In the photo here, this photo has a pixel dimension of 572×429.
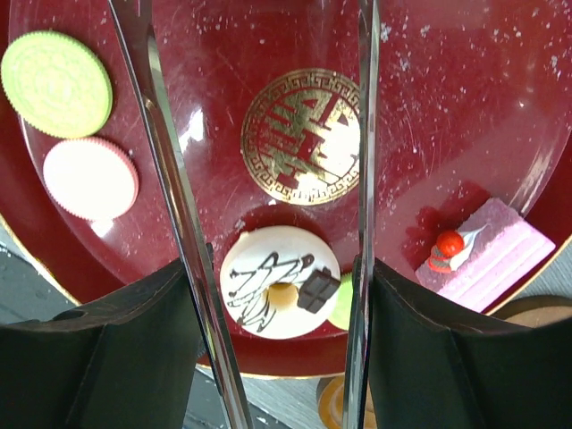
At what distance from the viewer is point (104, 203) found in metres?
0.178

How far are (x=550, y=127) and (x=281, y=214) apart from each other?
149 mm

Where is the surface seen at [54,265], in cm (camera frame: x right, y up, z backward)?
(-12.1, -2.7, -18.0)

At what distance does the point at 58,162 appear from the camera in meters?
0.167

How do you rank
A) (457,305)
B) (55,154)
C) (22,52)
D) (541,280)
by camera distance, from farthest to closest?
(541,280)
(55,154)
(22,52)
(457,305)

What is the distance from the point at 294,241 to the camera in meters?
0.179

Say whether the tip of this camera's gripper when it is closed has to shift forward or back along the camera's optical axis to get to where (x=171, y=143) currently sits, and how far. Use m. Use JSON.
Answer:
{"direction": "back", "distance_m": 0.043}

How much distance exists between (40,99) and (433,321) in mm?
175

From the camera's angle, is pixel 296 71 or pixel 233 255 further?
pixel 233 255

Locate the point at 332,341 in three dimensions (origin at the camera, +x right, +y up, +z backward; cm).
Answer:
(3.1, -8.8, -24.0)

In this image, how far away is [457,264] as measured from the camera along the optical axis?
191mm

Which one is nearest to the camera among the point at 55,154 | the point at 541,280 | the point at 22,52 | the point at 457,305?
the point at 457,305

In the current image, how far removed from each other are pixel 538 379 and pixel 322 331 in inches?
8.08

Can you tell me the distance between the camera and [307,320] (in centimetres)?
19.3

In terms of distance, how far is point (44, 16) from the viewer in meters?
0.144

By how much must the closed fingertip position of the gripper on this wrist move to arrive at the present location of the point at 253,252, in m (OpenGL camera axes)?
(-0.014, -0.002, -0.029)

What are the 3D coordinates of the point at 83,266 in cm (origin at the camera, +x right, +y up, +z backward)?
(-11.4, -2.9, -19.3)

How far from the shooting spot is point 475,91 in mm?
171

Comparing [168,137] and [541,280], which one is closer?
[168,137]

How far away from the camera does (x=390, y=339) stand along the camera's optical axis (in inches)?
3.68

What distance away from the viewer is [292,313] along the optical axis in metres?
0.191

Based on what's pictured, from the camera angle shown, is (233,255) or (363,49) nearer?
(363,49)

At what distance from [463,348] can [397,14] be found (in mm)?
148

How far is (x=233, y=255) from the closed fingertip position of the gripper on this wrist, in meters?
0.043

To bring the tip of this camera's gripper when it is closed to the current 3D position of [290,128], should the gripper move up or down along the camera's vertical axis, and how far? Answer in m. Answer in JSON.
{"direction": "up", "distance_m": 0.060}

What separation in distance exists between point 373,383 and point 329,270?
7.5cm

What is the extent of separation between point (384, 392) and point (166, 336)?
0.207 feet
